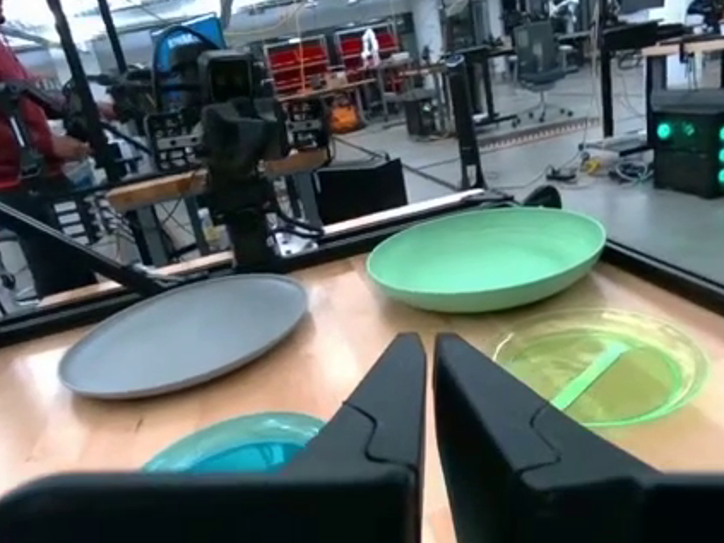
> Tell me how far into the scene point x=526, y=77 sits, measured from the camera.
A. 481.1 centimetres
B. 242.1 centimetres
A
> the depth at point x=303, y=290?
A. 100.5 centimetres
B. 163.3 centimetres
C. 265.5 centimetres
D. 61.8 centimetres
D
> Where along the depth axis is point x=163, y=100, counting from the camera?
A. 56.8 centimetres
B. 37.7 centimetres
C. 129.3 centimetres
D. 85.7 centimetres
A
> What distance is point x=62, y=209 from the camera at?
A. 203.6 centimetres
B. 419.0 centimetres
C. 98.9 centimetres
A
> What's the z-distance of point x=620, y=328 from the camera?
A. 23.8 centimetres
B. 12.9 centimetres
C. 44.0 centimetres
C
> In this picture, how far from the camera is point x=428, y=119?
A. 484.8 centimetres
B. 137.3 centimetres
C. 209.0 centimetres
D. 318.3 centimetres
A
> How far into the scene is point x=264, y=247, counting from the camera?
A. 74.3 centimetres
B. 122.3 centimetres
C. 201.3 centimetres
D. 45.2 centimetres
A
